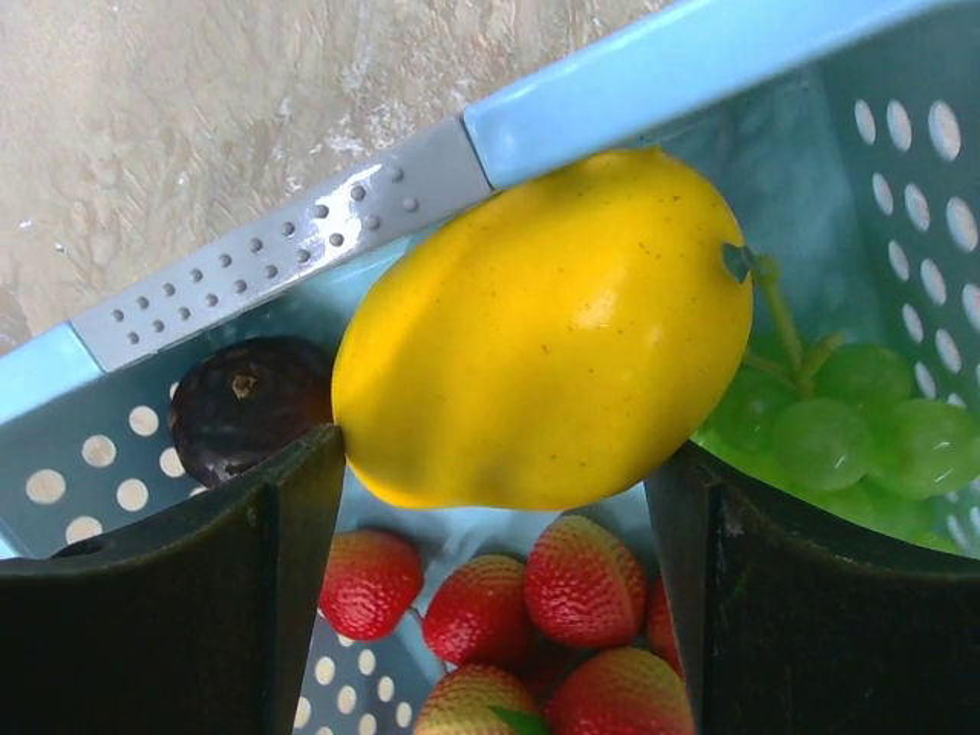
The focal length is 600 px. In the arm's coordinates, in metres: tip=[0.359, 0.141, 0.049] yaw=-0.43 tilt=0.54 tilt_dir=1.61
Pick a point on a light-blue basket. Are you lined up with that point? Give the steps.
Light-blue basket: at (829, 114)
Where the gripper would land: (495, 439)
Gap right in the picture ≈ 0.069 m
Gap up in the picture ≈ 0.073 m
Picture right, in the arm's axes = (cos(yaw), sin(yaw)) = (cos(-0.43), sin(-0.43)) = (0.909, -0.417)
Picture up, in the arm's axes = (-sin(yaw), cos(yaw)) = (0.417, 0.909)
Move = gap right × picture right + gap up × picture up = 0.069 × (0.909, -0.417) + 0.073 × (0.417, 0.909) = (0.093, 0.038) m
New position = tip + move = (0.359, 0.141) + (0.093, 0.038) = (0.452, 0.179) m
Length of the move = √(0.093² + 0.038²) = 0.100 m
Lined up (within 0.02 m)? 0.100 ≥ 0.02, so no
